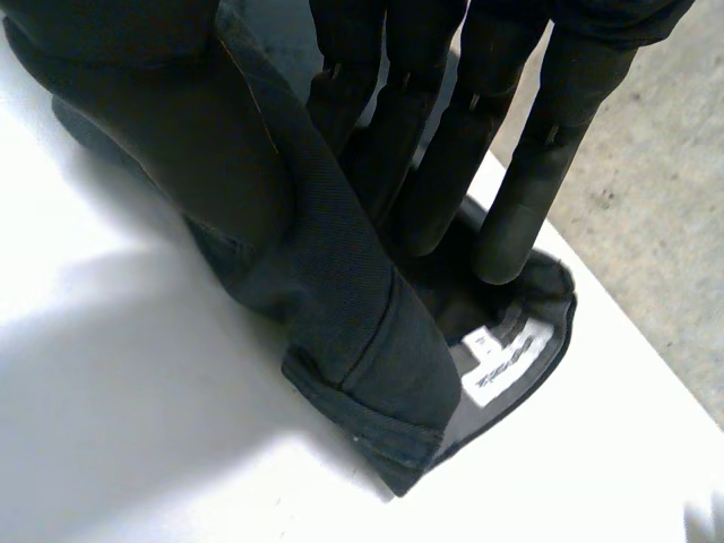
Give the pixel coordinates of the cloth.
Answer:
(351, 307)

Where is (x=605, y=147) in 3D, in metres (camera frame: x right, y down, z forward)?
(0.313, -0.152, 0.559)

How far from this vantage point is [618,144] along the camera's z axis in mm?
550

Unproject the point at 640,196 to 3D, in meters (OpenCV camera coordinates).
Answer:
(0.349, -0.088, 0.545)

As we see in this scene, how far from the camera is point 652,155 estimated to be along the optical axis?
531 millimetres

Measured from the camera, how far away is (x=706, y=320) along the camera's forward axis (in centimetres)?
52.2

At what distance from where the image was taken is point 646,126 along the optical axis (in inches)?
20.89

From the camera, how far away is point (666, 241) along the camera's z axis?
535mm

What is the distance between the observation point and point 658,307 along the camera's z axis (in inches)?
21.75

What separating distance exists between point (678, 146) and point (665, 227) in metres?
0.095

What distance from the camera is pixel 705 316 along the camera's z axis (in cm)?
52.2

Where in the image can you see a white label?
[503,355]

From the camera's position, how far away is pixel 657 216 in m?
0.537
